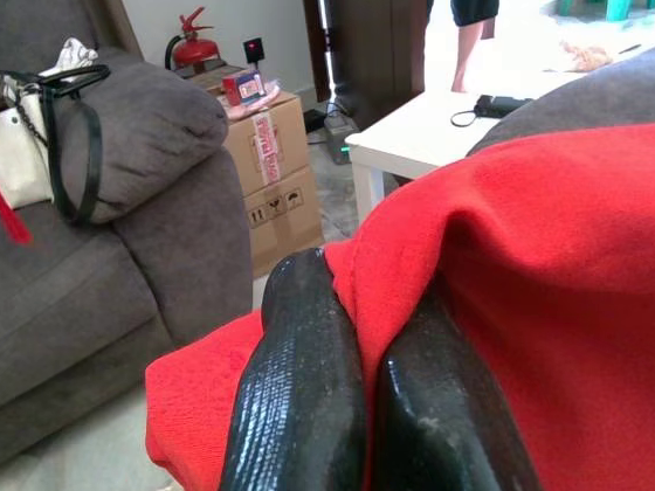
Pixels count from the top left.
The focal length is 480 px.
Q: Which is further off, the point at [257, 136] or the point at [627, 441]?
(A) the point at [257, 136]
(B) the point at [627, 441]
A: A
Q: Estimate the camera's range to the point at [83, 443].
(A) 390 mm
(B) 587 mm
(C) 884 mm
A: C
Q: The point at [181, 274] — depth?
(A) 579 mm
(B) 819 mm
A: B
